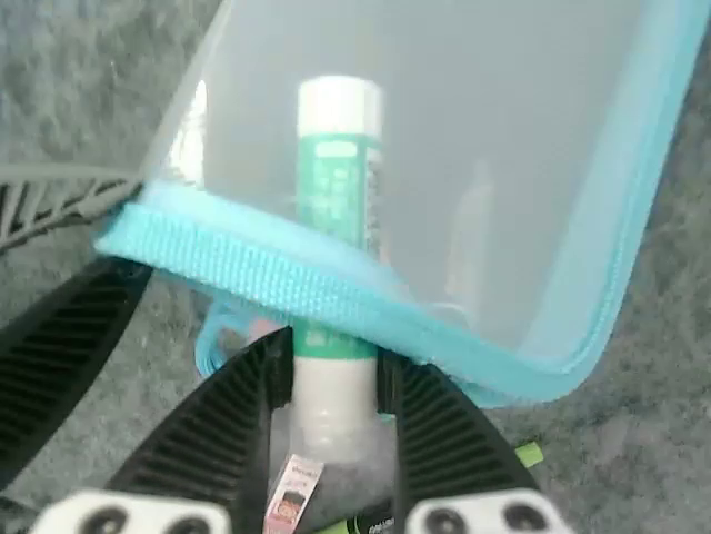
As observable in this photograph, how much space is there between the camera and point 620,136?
0.201 meters

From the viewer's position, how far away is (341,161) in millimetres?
110

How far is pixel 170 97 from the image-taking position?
0.197 m

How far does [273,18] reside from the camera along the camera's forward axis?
188 mm

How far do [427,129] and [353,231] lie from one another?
106 mm

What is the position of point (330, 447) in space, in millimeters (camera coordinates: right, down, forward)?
(-8, 42, 117)

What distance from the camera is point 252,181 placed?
193mm

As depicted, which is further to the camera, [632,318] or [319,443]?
[632,318]

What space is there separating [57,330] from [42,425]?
1.9 centimetres

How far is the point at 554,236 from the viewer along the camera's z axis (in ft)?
0.704

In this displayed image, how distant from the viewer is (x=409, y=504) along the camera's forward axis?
78 mm

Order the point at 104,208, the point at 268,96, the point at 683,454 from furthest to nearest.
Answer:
the point at 683,454 > the point at 268,96 > the point at 104,208

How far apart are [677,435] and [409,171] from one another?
183 mm

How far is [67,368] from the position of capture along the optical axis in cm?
10.3

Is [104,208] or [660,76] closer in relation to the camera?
[104,208]

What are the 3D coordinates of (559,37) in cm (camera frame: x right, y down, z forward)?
(7.5, -8.9, 19.4)

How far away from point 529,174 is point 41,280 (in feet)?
0.693

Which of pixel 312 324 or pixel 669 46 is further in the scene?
pixel 669 46

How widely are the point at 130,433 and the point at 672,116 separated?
272 millimetres

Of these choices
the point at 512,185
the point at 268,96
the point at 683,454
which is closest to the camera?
the point at 268,96

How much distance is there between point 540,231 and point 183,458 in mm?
174

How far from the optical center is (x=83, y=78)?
0.195 metres

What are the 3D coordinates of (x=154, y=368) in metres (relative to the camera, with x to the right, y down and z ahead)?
(-0.095, 0.046, 0.227)
